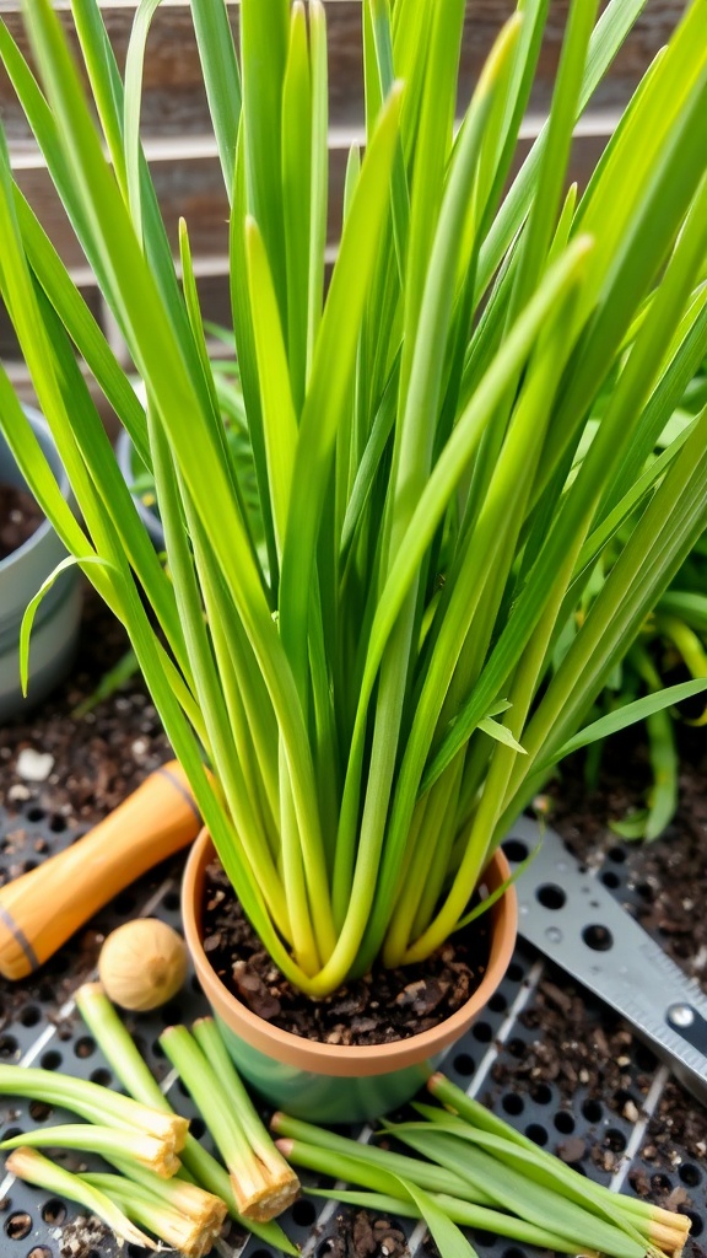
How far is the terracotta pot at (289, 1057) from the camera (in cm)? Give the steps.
Opposite edges: (185, 942), (516, 942)
Actual size ≈ 14.8 cm
Size in pixels = 516 - 185 = 331 px
Focal length ≈ 930 px
Distance = focal length × actual size / size in pixels = 930 × 14.8 / 331 = 41.6 cm
